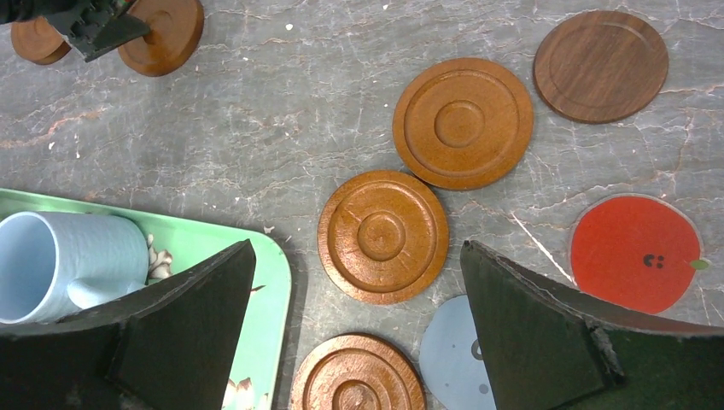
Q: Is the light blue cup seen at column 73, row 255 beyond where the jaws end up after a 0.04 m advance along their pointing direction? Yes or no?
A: Yes.
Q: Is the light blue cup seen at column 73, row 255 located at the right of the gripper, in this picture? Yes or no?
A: No.
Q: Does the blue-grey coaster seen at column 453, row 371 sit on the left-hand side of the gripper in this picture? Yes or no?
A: No.
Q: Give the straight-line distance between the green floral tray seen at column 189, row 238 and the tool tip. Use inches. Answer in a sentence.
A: The straight-line distance between the gripper tips and the green floral tray seen at column 189, row 238 is 10.5 in.
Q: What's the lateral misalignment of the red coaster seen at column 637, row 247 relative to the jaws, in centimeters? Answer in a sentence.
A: Lining my fingers up with the red coaster seen at column 637, row 247 takes a sideways move of 19.8 cm right.
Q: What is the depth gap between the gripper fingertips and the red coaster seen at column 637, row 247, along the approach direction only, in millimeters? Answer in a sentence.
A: The along-axis distance from the fingertips to the red coaster seen at column 637, row 247 works out to 60 mm.
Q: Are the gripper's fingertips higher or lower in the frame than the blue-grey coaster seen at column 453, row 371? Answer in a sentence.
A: In the frame, the gripper's fingertips appear higher than the blue-grey coaster seen at column 453, row 371.
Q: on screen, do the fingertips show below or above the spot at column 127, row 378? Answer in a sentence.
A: In the picture, the fingertips are above the spot at column 127, row 378.
